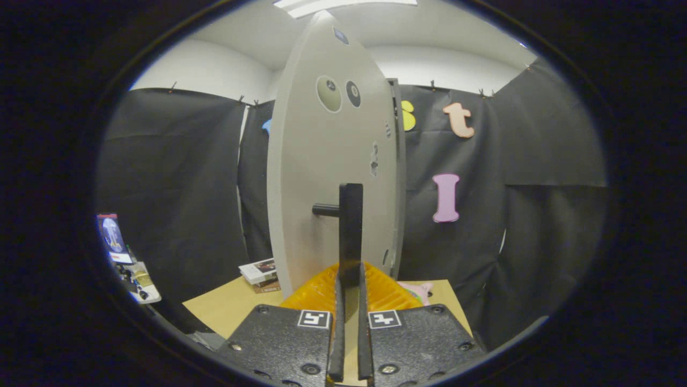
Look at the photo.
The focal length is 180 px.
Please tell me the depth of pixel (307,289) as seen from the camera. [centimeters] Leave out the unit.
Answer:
10
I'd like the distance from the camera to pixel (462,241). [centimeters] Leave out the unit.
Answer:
88
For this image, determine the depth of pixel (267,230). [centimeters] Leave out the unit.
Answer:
112
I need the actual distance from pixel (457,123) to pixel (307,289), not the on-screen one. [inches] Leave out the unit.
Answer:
46
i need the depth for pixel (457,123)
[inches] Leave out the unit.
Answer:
32
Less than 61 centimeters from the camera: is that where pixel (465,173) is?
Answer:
no
